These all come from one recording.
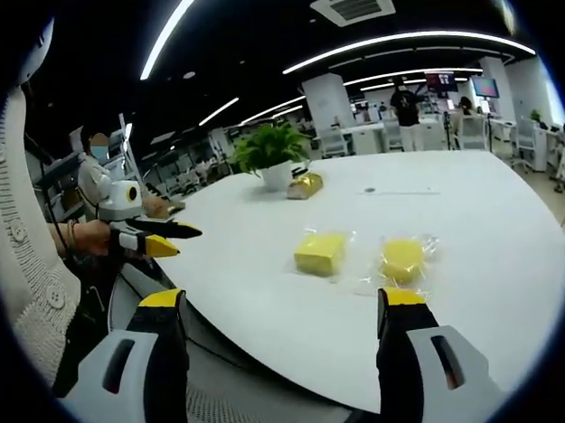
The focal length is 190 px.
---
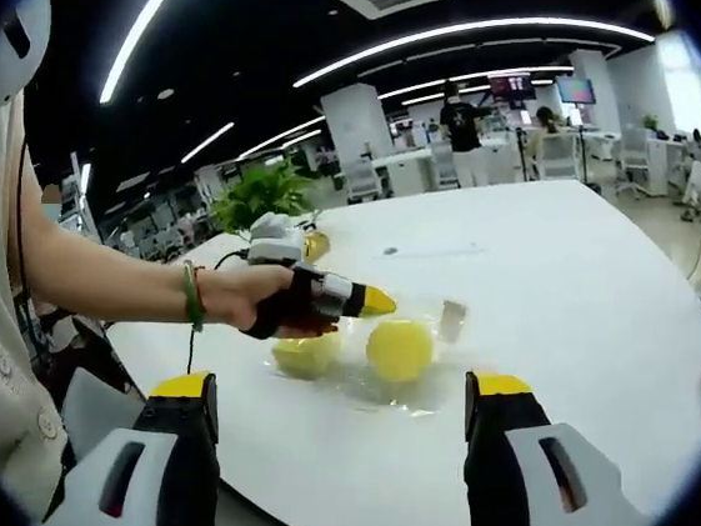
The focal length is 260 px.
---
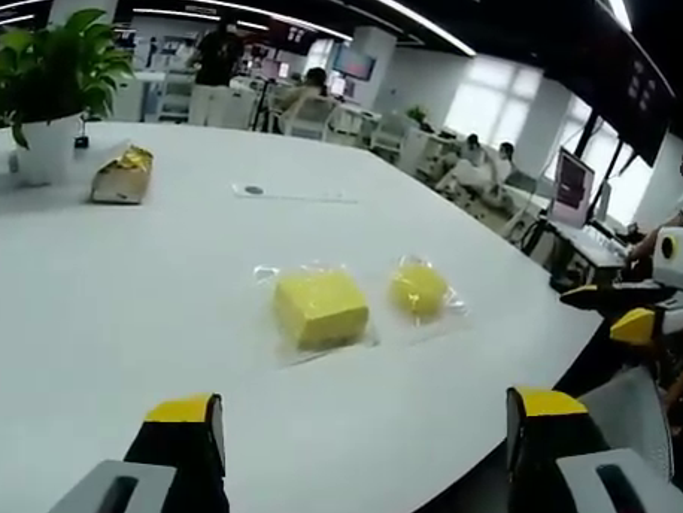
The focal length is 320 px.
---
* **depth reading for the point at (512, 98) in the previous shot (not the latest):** 230 centimetres
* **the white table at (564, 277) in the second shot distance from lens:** 35 centimetres
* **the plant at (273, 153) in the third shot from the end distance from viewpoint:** 83 centimetres
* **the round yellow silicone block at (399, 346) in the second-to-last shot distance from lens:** 29 centimetres
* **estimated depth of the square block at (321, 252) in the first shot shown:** 34 centimetres
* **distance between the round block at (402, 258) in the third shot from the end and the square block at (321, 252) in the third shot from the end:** 15 centimetres
